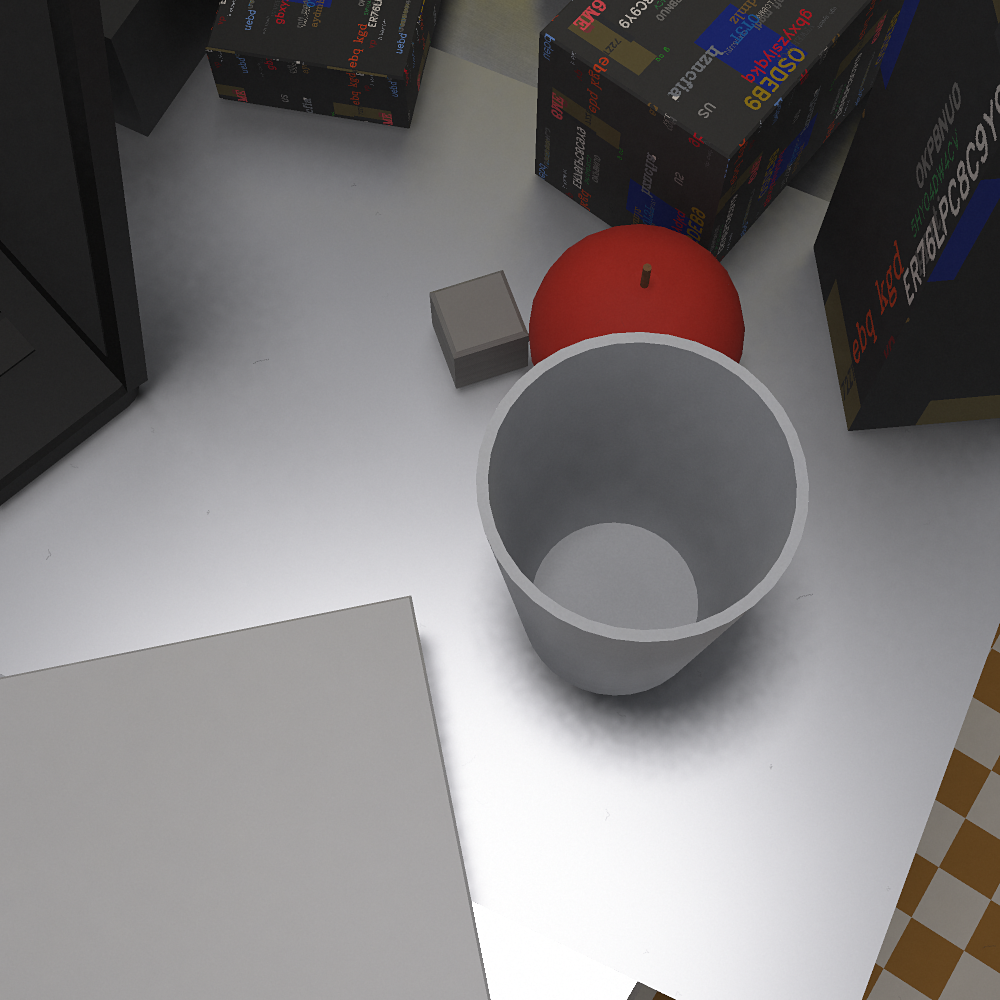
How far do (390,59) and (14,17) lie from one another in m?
0.165

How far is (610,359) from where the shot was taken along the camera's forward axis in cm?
40.0

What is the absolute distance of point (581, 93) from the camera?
18.63 inches

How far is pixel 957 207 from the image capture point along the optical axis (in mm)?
378

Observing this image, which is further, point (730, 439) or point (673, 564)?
point (673, 564)

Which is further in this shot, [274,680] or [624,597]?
[624,597]

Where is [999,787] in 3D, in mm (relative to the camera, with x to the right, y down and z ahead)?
(389, 224, 1191)

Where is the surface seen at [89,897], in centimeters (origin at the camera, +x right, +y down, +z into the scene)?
(-10.9, 10.6, 40.7)

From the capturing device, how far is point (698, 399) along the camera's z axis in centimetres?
41.0

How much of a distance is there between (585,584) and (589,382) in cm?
9.1

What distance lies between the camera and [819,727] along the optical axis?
466 mm

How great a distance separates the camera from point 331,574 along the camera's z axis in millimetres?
484

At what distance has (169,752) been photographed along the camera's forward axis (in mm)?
421

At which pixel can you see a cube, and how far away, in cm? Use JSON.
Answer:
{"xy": [479, 329], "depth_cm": 48.6}

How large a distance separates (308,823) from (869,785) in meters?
0.169

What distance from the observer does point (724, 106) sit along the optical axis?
452 mm

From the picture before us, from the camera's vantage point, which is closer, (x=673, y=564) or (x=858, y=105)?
(x=673, y=564)

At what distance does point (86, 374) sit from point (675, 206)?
0.197 meters
